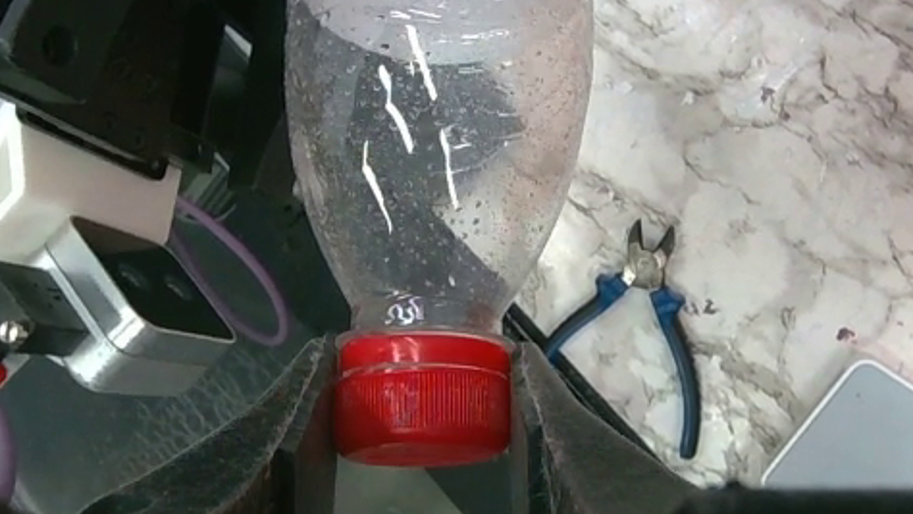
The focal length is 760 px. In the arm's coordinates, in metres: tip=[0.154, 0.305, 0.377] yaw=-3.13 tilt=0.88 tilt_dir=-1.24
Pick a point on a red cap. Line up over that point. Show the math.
Red cap: pixel (422, 399)
Where the gripper would land: (434, 354)
Error right in the image ≈ 0.008 m
Error up in the image ≈ -0.004 m
Image right, in the arm's axes = (cos(yaw), sin(yaw)) = (cos(-3.13), sin(-3.13)) = (-1.000, -0.012)
Image up, in the arm's axes = (-sin(yaw), cos(yaw)) = (0.012, -1.000)
Move = error right × image right + error up × image up = 0.008 × (-1.000, -0.012) + (-0.004) × (0.012, -1.000) = (-0.008, 0.004) m
Goal = tip + move = (0.154, 0.305) + (-0.008, 0.004) = (0.146, 0.309) m
Distance to move = √((-0.008)² + 0.004²) = 0.009 m
Lined up before the move (within 0.02 m)? 0.009 < 0.02, so yes
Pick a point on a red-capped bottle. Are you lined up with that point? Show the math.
Red-capped bottle: pixel (440, 0)
Where the gripper would land: (434, 354)
Error right in the image ≈ 0.006 m
Error up in the image ≈ 0.066 m
Image right, in the arm's axes = (cos(yaw), sin(yaw)) = (cos(-3.13), sin(-3.13)) = (-1.000, -0.012)
Image up, in the arm's axes = (-sin(yaw), cos(yaw)) = (0.012, -1.000)
Move = error right × image right + error up × image up = 0.006 × (-1.000, -0.012) + 0.066 × (0.012, -1.000) = (-0.005, -0.066) m
Goal = tip + move = (0.154, 0.305) + (-0.005, -0.066) = (0.149, 0.239) m
Distance to move = √((-0.005)² + (-0.066)²) = 0.066 m
Lined up (within 0.02 m)? 0.066 ≥ 0.02, so no
